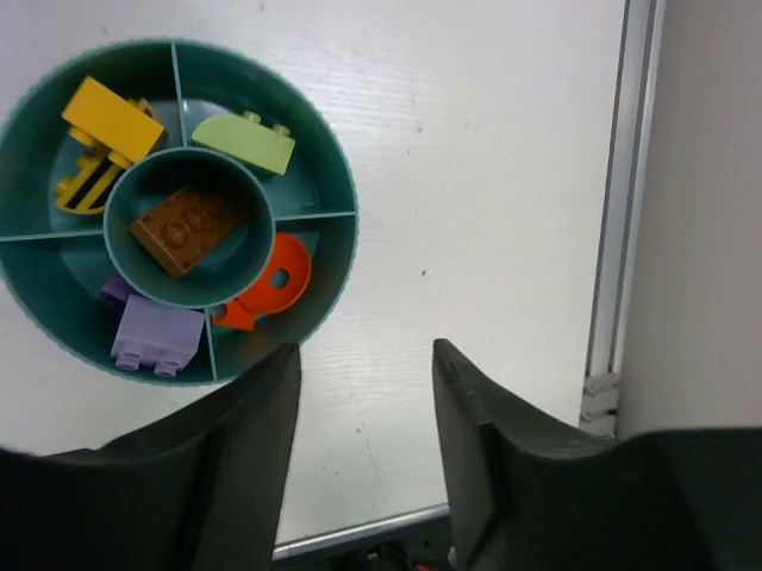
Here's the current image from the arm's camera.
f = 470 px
* **Euclidean distance to the teal bowl at (48, 286) from fingertips:** 6.3in.
